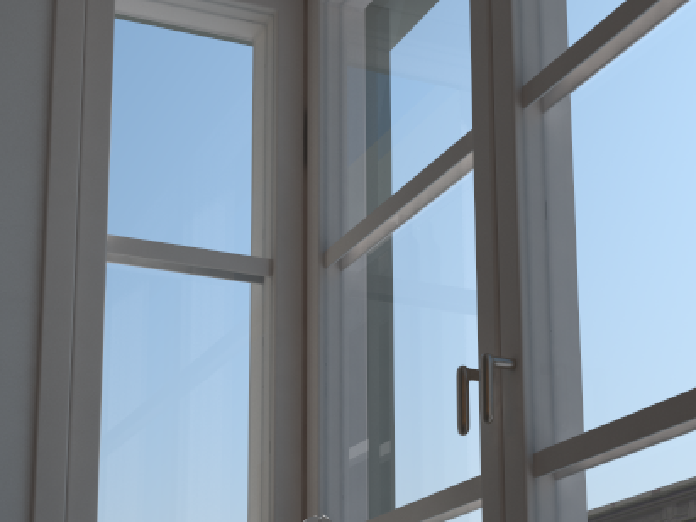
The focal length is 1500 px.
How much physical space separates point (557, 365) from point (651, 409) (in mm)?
34441

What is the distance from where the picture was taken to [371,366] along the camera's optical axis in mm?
36249

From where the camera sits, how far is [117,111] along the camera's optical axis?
30.3 metres

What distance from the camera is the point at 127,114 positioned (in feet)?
99.8

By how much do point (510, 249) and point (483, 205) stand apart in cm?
12

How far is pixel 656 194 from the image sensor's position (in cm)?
2722

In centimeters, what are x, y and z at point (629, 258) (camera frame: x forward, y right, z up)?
(2737, 503, 1)

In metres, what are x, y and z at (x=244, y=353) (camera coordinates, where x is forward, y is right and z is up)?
(31.02, -2.14, -1.91)

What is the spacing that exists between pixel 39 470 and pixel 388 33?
1329 inches

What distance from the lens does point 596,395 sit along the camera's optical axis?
89.9 feet

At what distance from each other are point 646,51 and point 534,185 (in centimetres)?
840

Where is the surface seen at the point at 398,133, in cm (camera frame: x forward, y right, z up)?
(2795, 91, 229)

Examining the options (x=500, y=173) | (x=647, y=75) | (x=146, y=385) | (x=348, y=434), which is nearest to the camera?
(x=500, y=173)

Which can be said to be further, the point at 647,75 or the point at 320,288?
the point at 647,75

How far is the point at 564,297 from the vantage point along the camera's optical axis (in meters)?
35.9

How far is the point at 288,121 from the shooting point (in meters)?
2.90

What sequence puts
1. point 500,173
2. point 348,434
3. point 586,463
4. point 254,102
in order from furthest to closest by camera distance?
point 254,102, point 348,434, point 586,463, point 500,173

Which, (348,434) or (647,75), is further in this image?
(348,434)

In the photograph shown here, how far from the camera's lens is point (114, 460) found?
29.8 meters

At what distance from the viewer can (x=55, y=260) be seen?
2597mm

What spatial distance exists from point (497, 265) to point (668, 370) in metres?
25.6

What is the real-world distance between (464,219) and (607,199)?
8.41ft

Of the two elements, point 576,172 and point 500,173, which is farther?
point 576,172
